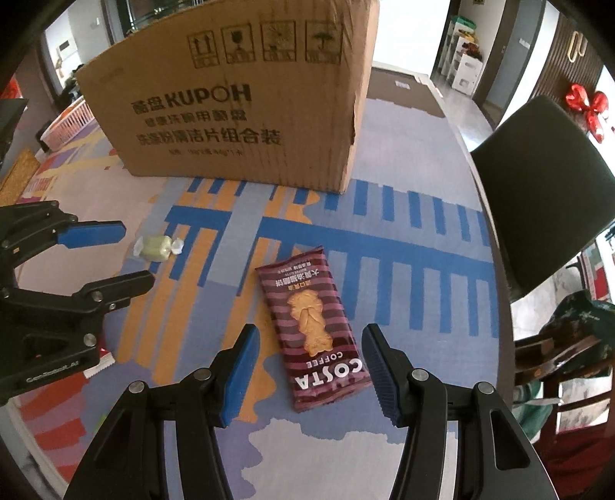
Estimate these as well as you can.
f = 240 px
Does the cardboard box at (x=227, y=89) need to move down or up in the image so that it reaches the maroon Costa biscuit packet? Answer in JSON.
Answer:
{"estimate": "down"}
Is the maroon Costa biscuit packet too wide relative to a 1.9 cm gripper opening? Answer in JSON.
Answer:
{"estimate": true}
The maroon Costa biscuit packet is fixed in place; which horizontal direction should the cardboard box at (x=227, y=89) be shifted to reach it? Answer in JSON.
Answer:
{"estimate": "right"}
